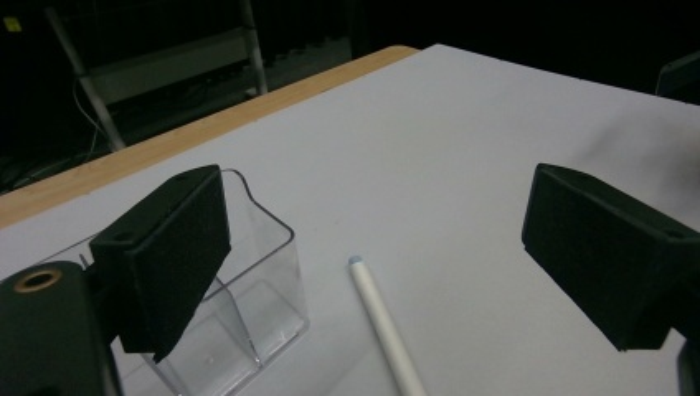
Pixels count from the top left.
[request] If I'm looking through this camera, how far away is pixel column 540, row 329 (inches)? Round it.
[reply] Roughly 9 inches
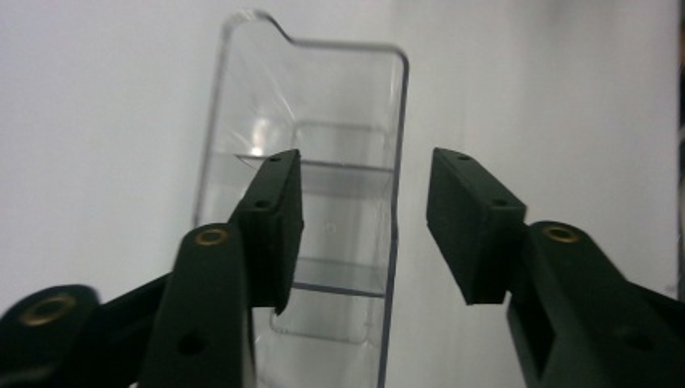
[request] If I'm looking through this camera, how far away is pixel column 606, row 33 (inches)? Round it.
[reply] Roughly 8 inches
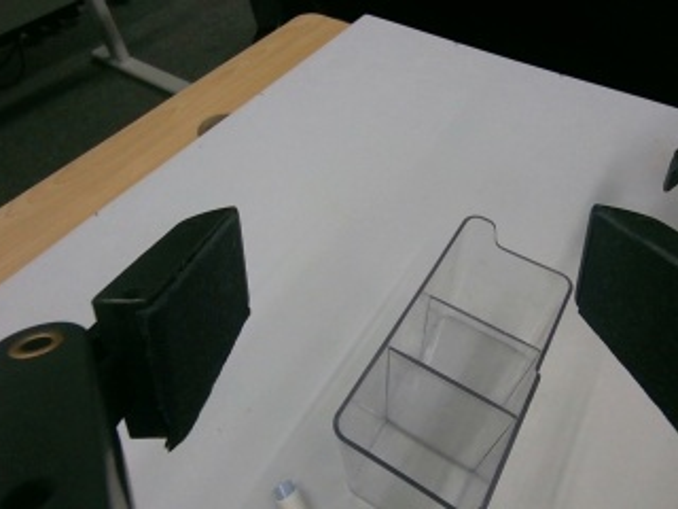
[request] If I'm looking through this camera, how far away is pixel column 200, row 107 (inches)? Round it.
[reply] Roughly 20 inches
